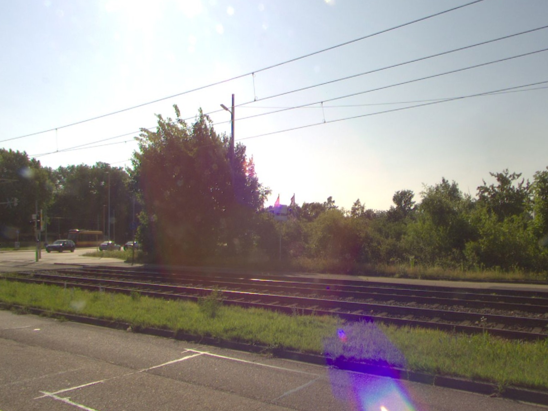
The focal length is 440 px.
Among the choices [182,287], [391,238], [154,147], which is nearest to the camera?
[182,287]

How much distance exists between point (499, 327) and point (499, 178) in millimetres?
32064

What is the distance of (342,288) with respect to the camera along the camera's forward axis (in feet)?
50.0

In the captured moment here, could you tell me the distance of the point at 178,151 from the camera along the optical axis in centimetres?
3099

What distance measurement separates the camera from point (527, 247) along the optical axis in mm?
21457

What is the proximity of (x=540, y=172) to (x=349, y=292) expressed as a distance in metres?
10.8

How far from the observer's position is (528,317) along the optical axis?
368 inches

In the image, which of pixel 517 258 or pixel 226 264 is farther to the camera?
pixel 226 264

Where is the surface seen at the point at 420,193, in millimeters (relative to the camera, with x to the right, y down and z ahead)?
(8396, -686, 25106)

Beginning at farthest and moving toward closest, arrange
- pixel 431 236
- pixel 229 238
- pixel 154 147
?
1. pixel 154 147
2. pixel 229 238
3. pixel 431 236

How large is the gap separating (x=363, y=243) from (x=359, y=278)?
189 inches

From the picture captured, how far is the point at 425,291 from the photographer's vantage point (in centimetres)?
1438

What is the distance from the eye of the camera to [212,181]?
2999 centimetres

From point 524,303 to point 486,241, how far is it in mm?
9570

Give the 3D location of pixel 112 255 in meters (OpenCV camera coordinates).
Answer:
(-14.17, 4.27, 39.94)

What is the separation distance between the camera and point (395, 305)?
11.4m

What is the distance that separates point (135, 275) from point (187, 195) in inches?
447

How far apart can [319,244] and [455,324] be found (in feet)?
56.1

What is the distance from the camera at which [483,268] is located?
19.9 meters

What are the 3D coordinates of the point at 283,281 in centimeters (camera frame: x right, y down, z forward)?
(42, 301, 1814)

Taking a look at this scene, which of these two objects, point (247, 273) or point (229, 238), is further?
point (229, 238)

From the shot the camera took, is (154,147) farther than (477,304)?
Yes

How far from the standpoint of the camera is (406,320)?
8.56 m
